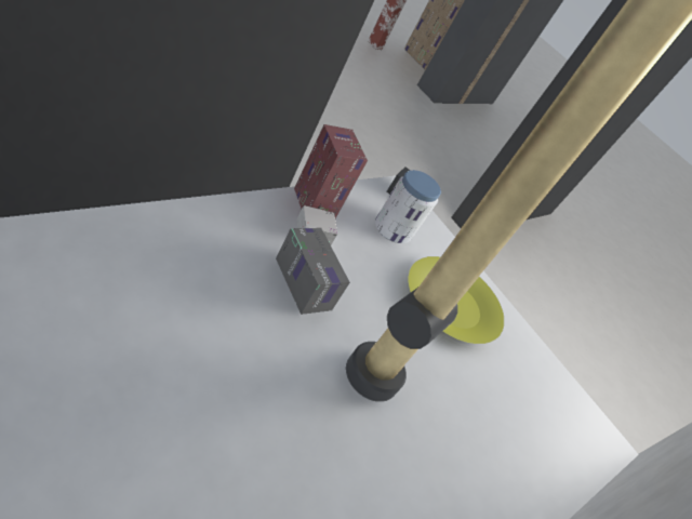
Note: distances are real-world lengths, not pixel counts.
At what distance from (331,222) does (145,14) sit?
528 millimetres

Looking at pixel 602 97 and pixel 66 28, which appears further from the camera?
pixel 66 28

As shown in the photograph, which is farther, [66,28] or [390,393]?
[66,28]

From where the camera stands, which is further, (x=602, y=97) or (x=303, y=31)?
(x=303, y=31)

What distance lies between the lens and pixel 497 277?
2445 mm

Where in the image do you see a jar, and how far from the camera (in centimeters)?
[408,207], 110.2 centimeters

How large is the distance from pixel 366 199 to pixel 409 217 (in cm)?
15.0

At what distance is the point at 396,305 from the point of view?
77.2cm

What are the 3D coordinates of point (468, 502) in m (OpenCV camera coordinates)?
(0.179, 0.354, 0.824)

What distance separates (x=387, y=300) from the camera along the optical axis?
3.427 feet

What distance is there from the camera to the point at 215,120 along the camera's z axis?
53.96 inches

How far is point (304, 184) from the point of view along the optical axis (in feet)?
3.64

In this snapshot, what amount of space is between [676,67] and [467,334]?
6.719 ft

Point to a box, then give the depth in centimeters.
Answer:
(318, 221), 105.4 centimeters

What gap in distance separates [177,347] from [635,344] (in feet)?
7.65

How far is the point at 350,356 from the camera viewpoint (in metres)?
0.89

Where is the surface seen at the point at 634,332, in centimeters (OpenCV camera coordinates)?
(132.4, 33.5, 259.8)

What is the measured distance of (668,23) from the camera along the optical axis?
49.2 cm

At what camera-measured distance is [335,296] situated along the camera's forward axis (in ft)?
3.07
